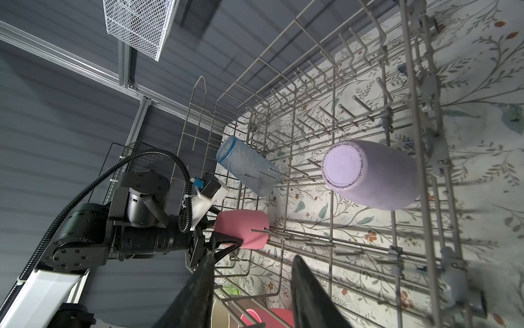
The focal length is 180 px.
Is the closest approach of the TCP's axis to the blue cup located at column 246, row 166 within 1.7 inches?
no
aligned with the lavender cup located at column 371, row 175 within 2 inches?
no
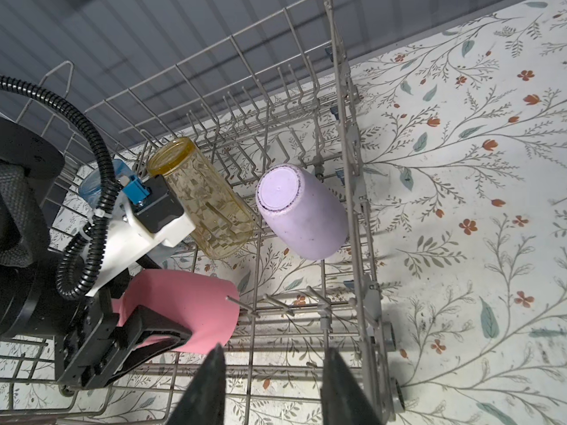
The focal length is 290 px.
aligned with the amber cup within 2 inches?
no
